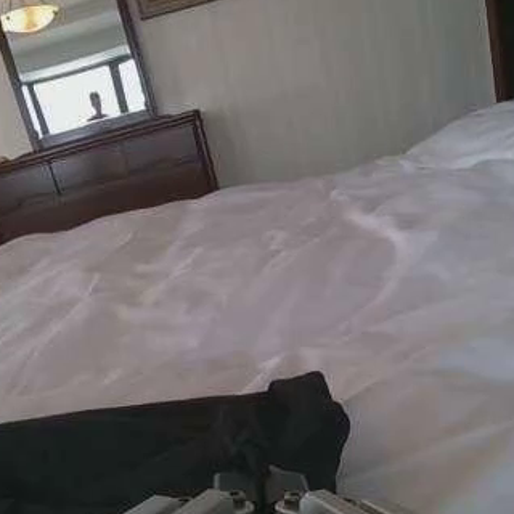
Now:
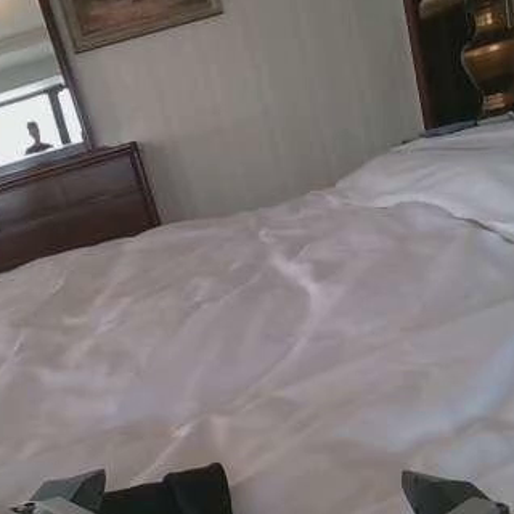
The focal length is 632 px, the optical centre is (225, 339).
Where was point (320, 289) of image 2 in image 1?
[405, 238]
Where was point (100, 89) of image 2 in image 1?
[164, 56]
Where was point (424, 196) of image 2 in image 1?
[513, 153]
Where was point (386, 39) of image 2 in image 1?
[461, 8]
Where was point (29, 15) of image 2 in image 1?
out of view
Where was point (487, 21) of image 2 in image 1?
out of view
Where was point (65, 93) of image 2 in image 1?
[127, 64]
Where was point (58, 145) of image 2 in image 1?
[119, 114]
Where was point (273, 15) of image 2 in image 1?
out of view
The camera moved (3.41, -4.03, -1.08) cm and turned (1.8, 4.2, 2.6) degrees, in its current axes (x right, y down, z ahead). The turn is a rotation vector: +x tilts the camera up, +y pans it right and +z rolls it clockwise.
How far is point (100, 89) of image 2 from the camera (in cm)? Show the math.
Match in image 1: (164, 56)
Lens distortion: small
With the camera's turn undone = (164, 56) rotated by (-1.8, -4.2, -2.6) degrees = (106, 81)
Parallax in y = 81 - 89 = -8 px, too small to triangulate
Estimated depth ≈ 329.9 cm
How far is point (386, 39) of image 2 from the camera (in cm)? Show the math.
Match in image 1: (461, 8)
Lens distortion: small
With the camera's turn undone = (461, 8) rotated by (-1.8, -4.2, -2.6) degrees = (392, 31)
Parallax in y = 31 - 39 = -8 px, too small to triangulate
Estimated depth ≈ 333.1 cm
